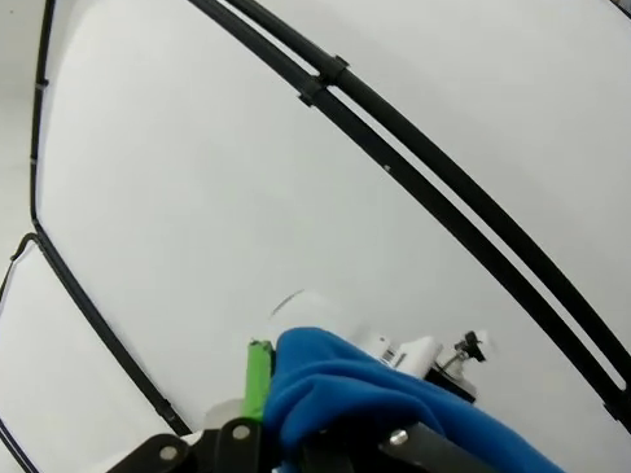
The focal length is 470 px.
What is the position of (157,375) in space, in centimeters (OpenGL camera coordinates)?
(-41.0, -36.0, -114.5)

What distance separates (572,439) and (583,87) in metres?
0.59

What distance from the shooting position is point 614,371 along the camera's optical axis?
1.594 feet

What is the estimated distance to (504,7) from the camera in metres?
0.67

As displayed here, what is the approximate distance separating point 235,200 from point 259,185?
64 mm

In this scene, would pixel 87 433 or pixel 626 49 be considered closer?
pixel 626 49

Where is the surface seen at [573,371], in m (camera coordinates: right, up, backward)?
(0.425, -0.215, -0.673)

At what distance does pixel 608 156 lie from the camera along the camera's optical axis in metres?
0.66

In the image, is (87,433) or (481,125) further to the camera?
(87,433)

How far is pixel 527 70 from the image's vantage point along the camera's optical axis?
677 millimetres

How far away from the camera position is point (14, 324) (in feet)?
4.46

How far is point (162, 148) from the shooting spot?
933 millimetres

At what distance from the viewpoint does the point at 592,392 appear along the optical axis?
2.171 ft

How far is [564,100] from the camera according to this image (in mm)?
668

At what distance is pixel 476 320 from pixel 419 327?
101 millimetres

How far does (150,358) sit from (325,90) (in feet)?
2.92

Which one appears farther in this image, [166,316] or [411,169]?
[166,316]
